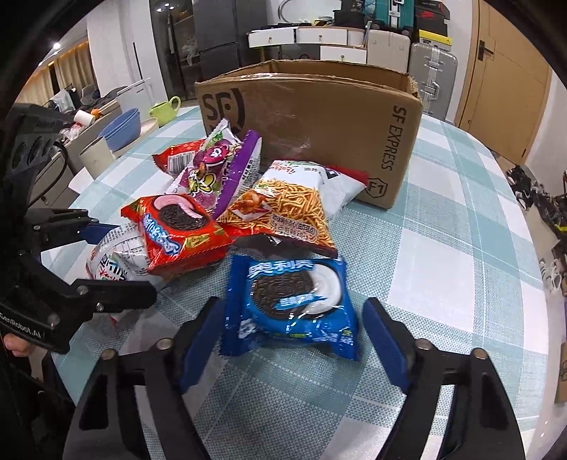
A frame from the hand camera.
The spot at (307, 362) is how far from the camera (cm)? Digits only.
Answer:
11.9
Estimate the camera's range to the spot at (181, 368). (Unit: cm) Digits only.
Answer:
6.1
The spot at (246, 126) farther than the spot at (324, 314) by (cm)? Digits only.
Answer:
7.8
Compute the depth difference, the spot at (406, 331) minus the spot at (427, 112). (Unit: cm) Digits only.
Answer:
-122.0
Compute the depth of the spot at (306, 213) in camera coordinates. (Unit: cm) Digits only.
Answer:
12.9
